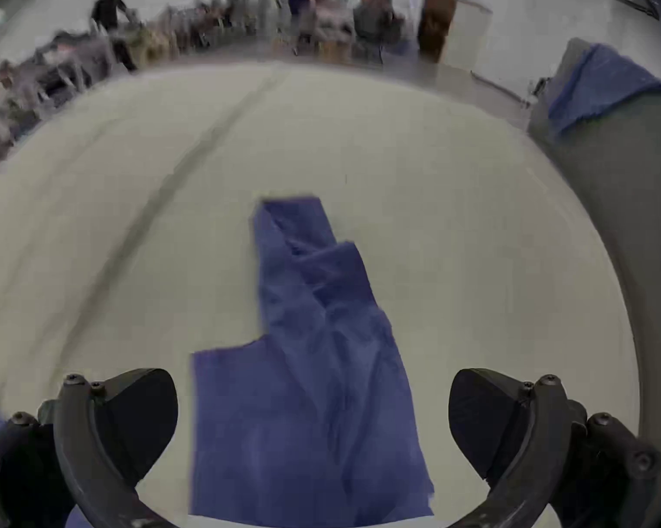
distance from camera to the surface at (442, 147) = 38.7 cm
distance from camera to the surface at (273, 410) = 14.2 cm
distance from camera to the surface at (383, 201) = 27.6 cm
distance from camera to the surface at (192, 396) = 13.9 cm
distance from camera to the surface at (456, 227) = 27.2 cm
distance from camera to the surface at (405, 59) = 365.5 cm
